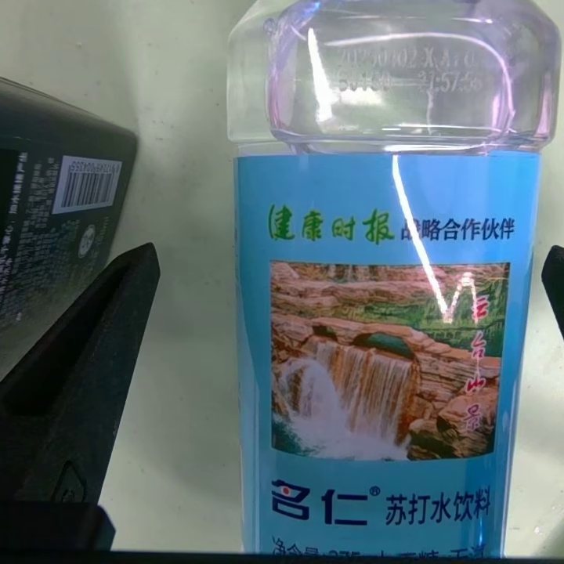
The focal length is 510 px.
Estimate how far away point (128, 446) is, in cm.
15.2
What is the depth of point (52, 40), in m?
0.129
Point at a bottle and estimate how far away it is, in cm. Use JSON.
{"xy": [392, 92], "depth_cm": 7.6}
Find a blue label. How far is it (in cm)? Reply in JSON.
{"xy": [385, 237], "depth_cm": 8.0}
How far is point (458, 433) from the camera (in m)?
0.088
